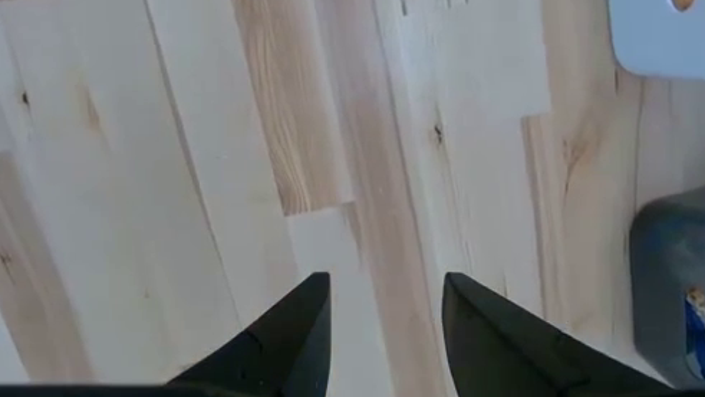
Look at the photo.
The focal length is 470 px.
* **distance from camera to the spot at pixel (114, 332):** 280 millimeters
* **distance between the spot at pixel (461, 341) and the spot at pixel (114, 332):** 260 millimeters
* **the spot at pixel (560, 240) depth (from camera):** 310 millimeters
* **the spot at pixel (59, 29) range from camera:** 242 millimeters
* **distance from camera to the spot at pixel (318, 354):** 84 millimeters
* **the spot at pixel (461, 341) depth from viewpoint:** 90 millimeters
